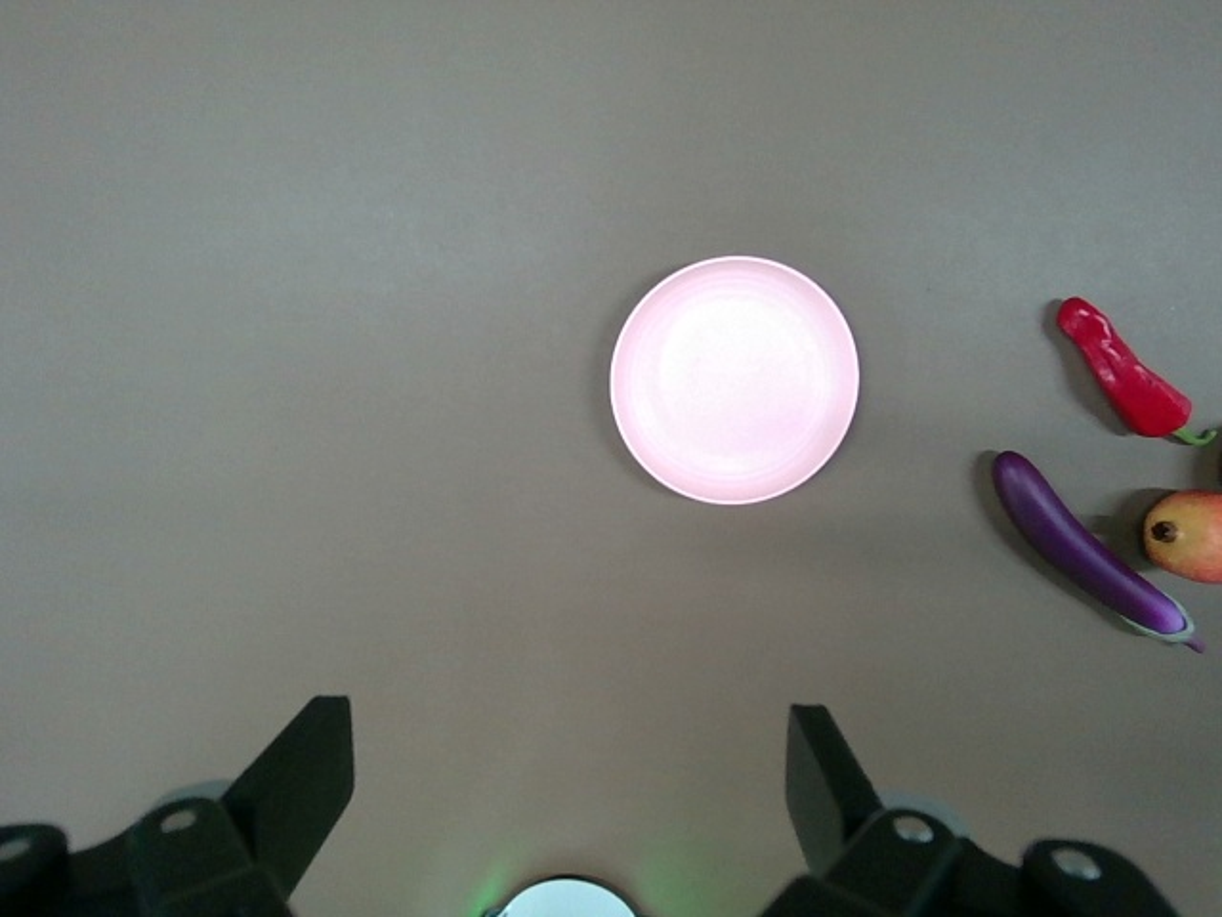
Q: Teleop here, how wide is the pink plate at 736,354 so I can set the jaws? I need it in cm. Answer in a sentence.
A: It's about 19.7 cm across.
